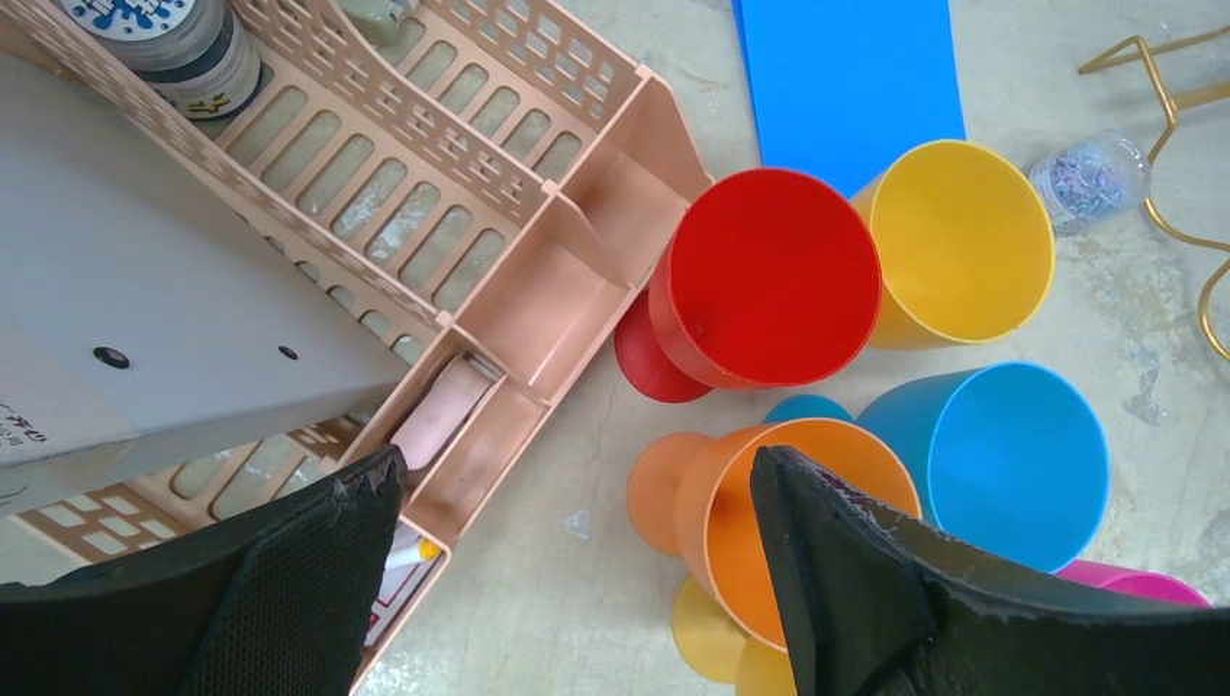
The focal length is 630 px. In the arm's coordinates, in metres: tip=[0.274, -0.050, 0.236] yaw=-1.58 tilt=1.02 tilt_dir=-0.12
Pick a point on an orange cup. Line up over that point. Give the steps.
Orange cup: pixel (698, 506)
Going straight down, the gripper lands at: (542, 462)
Offset right in the image ≈ 0.047 m
Offset up in the image ≈ -0.016 m
Image right, in the arm's axes = (cos(yaw), sin(yaw)) = (cos(-1.58), sin(-1.58)) = (-0.009, -1.000)
Image up, in the arm's axes = (-sin(yaw), cos(yaw)) = (1.000, -0.009)
Move = offset right × image right + offset up × image up = 0.047 × (-0.009, -1.000) + (-0.016) × (1.000, -0.009) = (-0.016, -0.047) m
New position = tip + move = (0.274, -0.050) + (-0.016, -0.047) = (0.258, -0.097) m
Length of the move = √((-0.016)² + (-0.047)²) = 0.050 m
Lined up to begin with (within 0.02 m)? 0.050 ≥ 0.02, so no
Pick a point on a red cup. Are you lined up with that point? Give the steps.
Red cup: pixel (753, 312)
Going straight down, the gripper lands at: (542, 462)
Offset right in the image ≈ 0.091 m
Offset up in the image ≈ 0.070 m
Image right, in the arm's axes = (cos(yaw), sin(yaw)) = (cos(-1.58), sin(-1.58)) = (-0.009, -1.000)
Image up, in the arm's axes = (-sin(yaw), cos(yaw)) = (1.000, -0.009)
Move = offset right × image right + offset up × image up = 0.091 × (-0.009, -1.000) + 0.070 × (1.000, -0.009) = (0.069, -0.092) m
New position = tip + move = (0.274, -0.050) + (0.069, -0.092) = (0.343, -0.142) m
Length of the move = √(0.069² + (-0.092)²) = 0.115 m
Lined up (within 0.02 m)? 0.115 ≥ 0.02, so no
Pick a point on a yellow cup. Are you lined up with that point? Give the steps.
Yellow cup: pixel (950, 209)
Going straight down, the gripper lands at: (542, 462)
Offset right in the image ≈ 0.175 m
Offset up in the image ≈ 0.115 m
Image right, in the arm's axes = (cos(yaw), sin(yaw)) = (cos(-1.58), sin(-1.58)) = (-0.009, -1.000)
Image up, in the arm's axes = (-sin(yaw), cos(yaw)) = (1.000, -0.009)
Move = offset right × image right + offset up × image up = 0.175 × (-0.009, -1.000) + 0.115 × (1.000, -0.009) = (0.113, -0.176) m
New position = tip + move = (0.274, -0.050) + (0.113, -0.176) = (0.387, -0.226) m
Length of the move = √(0.113² + (-0.176)²) = 0.209 m
Lined up (within 0.02 m)? 0.209 ≥ 0.02, so no
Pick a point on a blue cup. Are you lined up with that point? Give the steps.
Blue cup: pixel (992, 434)
Going straight down, the gripper lands at: (542, 462)
Offset right in the image ≈ 0.198 m
Offset up in the image ≈ 0.013 m
Image right, in the arm's axes = (cos(yaw), sin(yaw)) = (cos(-1.58), sin(-1.58)) = (-0.009, -1.000)
Image up, in the arm's axes = (-sin(yaw), cos(yaw)) = (1.000, -0.009)
Move = offset right × image right + offset up × image up = 0.198 × (-0.009, -1.000) + 0.013 × (1.000, -0.009) = (0.011, -0.198) m
New position = tip + move = (0.274, -0.050) + (0.011, -0.198) = (0.285, -0.248) m
Length of the move = √(0.011² + (-0.198)²) = 0.198 m
Lined up (within 0.02 m)? 0.198 ≥ 0.02, so no
